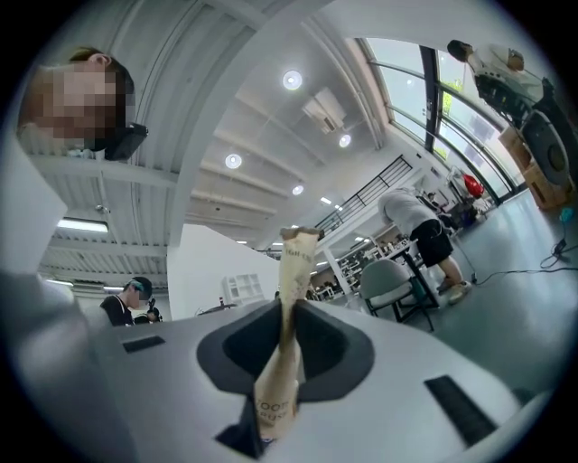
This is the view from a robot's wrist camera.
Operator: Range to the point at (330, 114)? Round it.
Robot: Maybe 362cm.
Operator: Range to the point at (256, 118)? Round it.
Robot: Maybe 388cm.
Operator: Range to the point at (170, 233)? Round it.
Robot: Maybe 189cm.
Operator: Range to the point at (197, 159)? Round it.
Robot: Maybe 121cm.
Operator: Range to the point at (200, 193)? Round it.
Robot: Maybe 554cm.
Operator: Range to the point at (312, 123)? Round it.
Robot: Maybe 453cm.
